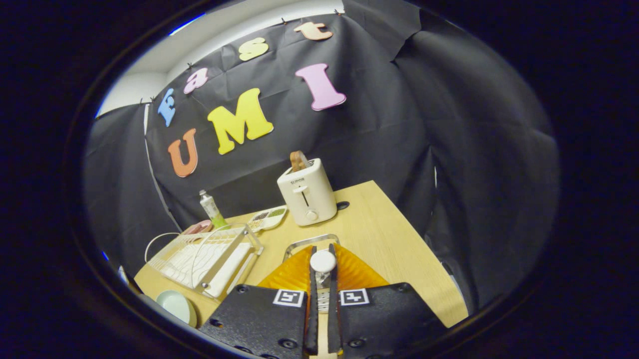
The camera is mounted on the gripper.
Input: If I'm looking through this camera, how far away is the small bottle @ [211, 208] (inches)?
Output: I'd say 20.7 in.
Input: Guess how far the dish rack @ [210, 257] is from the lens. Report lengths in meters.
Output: 0.325 m from the camera.
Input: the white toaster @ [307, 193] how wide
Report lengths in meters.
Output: That'd be about 0.125 m.
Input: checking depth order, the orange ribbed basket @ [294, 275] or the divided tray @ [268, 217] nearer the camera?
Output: The orange ribbed basket is closest.
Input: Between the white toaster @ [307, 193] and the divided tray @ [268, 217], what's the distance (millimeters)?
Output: Straight line: 252 mm.
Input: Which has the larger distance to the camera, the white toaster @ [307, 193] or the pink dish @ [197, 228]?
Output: The farther one is the pink dish.
